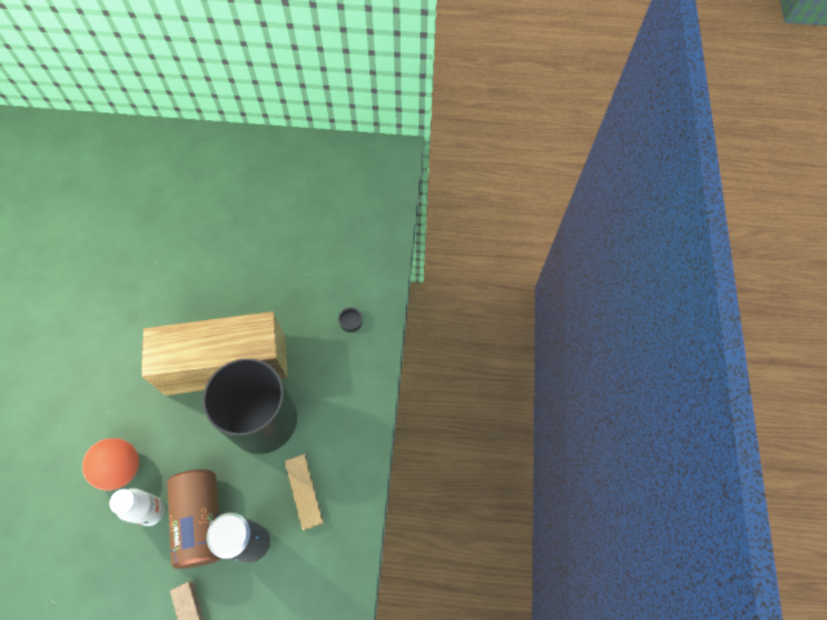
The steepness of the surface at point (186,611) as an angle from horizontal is 0°.
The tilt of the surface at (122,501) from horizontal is 0°.
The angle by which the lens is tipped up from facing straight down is 25°.
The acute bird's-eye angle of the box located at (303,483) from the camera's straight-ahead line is 20°.
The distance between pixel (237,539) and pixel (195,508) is 115 mm.
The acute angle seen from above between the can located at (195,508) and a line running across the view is 78°.
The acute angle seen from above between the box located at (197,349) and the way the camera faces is 81°.
